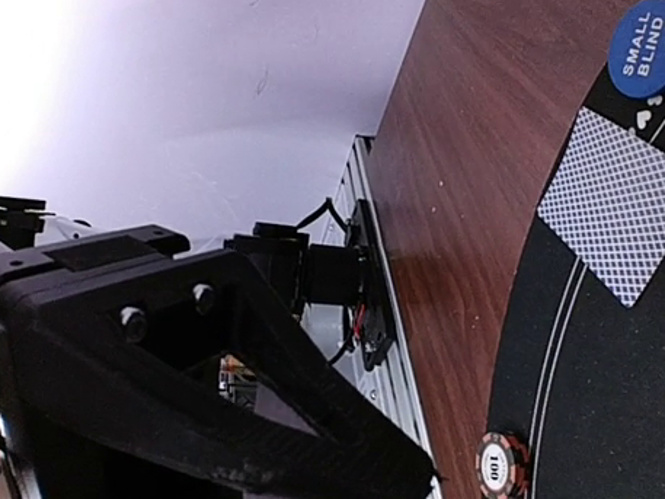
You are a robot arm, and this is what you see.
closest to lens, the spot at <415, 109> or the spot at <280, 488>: spot at <280, 488>
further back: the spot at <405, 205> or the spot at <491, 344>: spot at <405, 205>
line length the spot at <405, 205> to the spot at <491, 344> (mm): 195
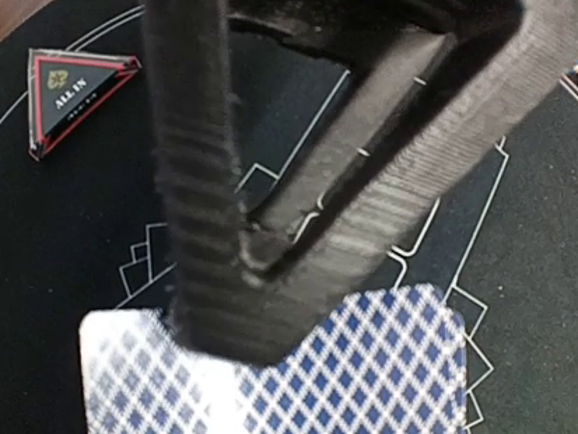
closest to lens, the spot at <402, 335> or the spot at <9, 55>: spot at <402, 335>
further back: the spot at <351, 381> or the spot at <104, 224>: spot at <104, 224>
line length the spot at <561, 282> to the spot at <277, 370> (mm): 168
